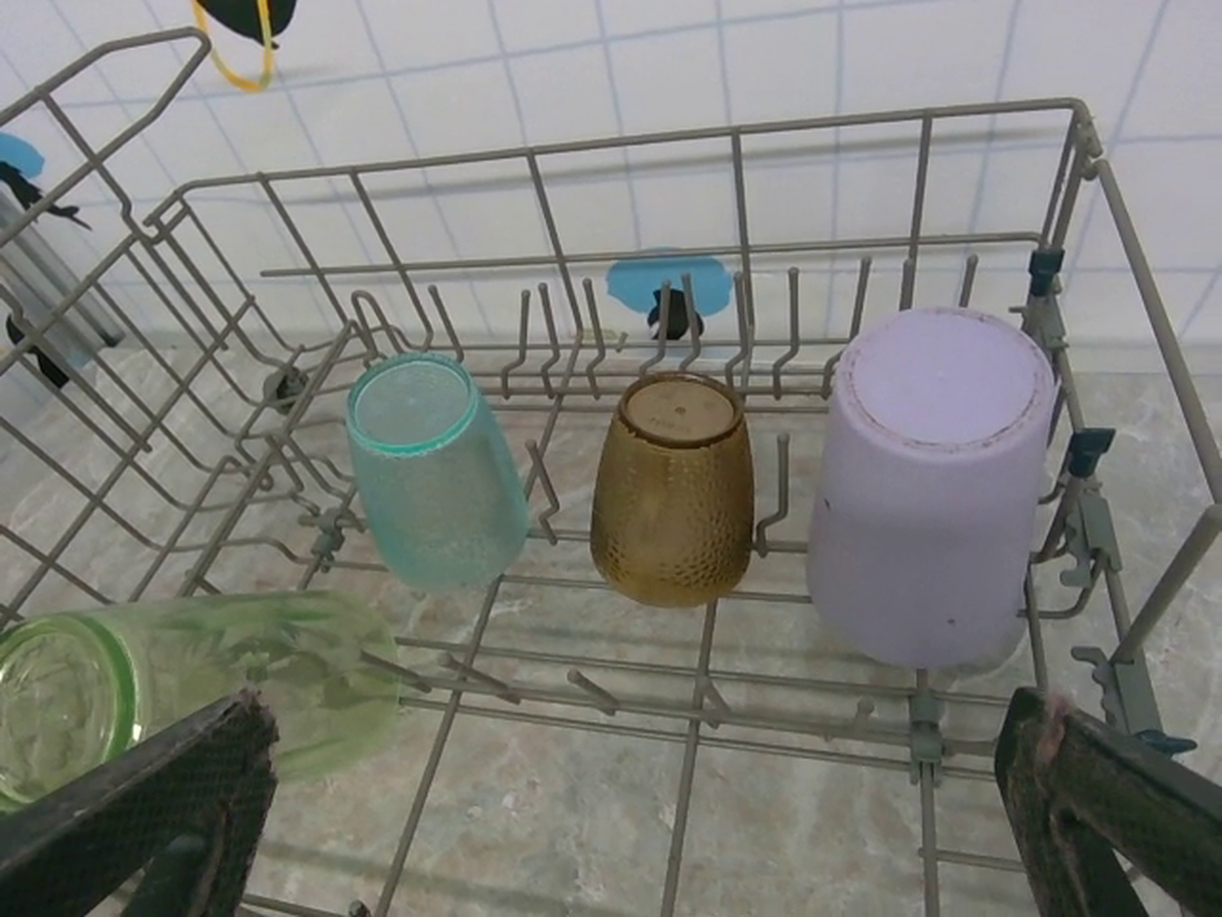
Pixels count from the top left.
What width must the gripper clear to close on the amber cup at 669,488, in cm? about 6.4 cm
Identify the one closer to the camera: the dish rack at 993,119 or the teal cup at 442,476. the teal cup
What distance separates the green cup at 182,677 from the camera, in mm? about 231 mm
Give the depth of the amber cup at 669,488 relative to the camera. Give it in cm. about 28.5 cm
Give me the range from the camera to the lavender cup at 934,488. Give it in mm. about 212 mm
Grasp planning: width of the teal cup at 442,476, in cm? about 6.5 cm
